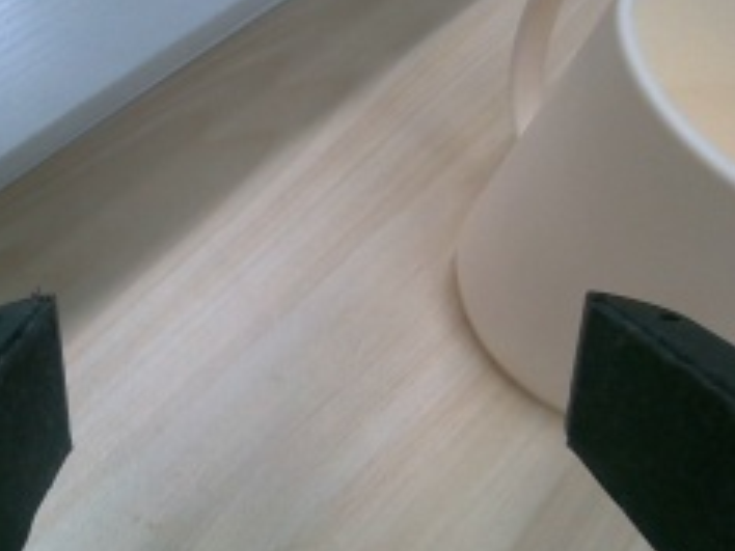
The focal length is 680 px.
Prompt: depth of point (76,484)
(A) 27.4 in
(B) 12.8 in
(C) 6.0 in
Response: C

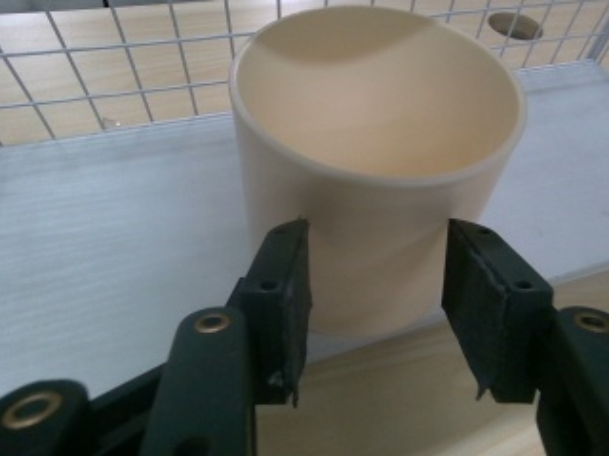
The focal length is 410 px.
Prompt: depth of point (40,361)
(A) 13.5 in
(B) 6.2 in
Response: B

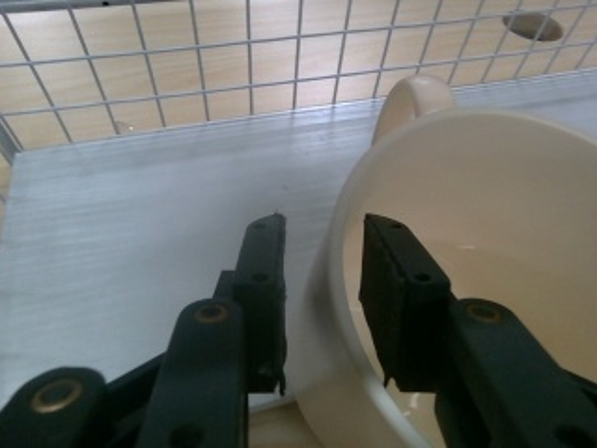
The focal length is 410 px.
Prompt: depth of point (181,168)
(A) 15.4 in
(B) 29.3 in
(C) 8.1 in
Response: C

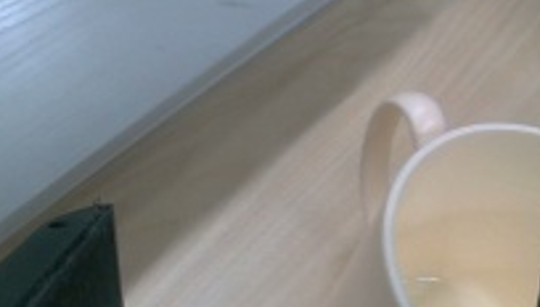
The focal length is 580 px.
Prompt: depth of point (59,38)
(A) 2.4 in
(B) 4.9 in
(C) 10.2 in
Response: C

